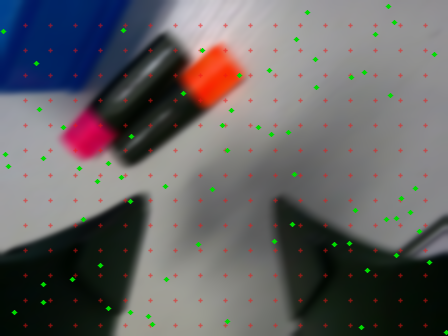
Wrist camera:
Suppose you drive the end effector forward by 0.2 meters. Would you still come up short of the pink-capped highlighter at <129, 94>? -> no
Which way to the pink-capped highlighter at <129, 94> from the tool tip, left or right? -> left
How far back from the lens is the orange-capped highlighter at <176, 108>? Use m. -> 0.180 meters
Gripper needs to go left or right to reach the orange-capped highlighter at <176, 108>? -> left
